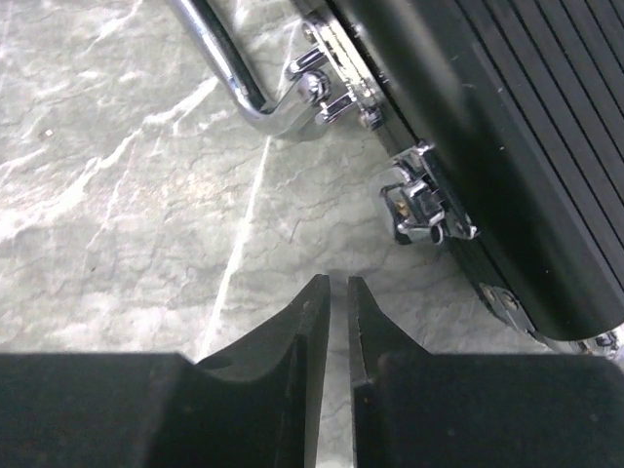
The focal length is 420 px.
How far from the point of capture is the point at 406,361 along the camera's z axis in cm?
3.4

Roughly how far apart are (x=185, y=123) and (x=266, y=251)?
0.05 meters

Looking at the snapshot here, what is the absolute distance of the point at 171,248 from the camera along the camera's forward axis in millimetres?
155

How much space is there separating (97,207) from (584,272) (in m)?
0.15

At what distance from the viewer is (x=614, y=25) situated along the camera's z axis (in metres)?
0.09

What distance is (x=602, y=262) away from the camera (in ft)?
0.29

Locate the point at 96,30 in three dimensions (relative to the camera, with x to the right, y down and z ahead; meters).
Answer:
(-0.072, -0.069, 0.149)

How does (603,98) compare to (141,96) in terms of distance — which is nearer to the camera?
(603,98)

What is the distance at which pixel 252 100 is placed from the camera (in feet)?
0.47

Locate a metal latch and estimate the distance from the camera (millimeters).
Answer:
(419,210), 109 millimeters

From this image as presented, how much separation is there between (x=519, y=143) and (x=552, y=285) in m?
0.03

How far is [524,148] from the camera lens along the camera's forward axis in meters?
0.09

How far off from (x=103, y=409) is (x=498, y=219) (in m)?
0.09

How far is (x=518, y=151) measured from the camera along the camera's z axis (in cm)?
8.7

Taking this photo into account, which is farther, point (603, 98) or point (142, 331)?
point (142, 331)

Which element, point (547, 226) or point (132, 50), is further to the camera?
point (132, 50)

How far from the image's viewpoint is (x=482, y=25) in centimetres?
8.6

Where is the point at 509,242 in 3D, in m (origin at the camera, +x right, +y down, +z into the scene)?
(0.046, 0.002, 0.094)
